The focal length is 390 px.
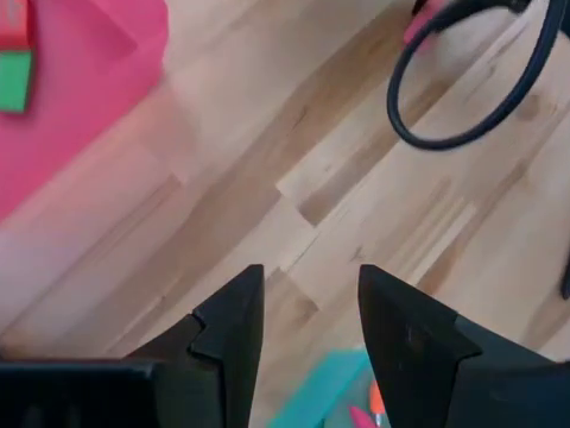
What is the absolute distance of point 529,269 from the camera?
32.3 centimetres

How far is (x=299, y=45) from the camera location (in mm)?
306

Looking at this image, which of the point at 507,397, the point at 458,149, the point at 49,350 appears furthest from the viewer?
the point at 458,149

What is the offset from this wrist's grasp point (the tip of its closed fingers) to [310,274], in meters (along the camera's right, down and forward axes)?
(0.009, 0.024, 0.175)

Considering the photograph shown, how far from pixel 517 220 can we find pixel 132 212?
1.016ft

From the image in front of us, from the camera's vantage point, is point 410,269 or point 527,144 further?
point 527,144

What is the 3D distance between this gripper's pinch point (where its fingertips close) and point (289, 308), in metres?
0.175

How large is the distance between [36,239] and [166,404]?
262mm

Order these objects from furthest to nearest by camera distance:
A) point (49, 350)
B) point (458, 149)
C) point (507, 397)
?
point (458, 149) → point (49, 350) → point (507, 397)

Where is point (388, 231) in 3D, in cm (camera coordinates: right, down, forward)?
(8.1, 1.3, 30.1)

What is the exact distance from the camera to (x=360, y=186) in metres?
0.301

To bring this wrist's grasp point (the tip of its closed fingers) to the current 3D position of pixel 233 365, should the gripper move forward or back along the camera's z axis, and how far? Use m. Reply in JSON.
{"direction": "back", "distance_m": 0.046}

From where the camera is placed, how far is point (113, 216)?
0.261 m

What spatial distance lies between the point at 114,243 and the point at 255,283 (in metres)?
0.199

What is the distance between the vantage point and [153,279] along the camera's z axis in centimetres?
26.1

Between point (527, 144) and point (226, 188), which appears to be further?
point (527, 144)

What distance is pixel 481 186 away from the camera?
0.324m

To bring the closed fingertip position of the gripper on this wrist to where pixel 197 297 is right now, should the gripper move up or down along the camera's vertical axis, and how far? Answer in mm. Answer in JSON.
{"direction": "down", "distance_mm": 38}

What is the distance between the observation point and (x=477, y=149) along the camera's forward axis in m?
0.328

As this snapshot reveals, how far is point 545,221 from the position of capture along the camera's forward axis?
33.3 centimetres

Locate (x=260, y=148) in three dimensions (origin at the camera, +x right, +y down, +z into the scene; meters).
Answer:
(-0.018, -0.049, 0.289)

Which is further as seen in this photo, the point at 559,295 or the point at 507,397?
the point at 559,295

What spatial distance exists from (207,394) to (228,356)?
1.2 cm

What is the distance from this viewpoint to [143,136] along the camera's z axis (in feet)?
0.893

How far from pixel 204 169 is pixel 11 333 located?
162 millimetres

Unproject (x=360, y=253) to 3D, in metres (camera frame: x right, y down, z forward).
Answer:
(0.057, 0.030, 0.294)

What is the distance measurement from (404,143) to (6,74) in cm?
29.1
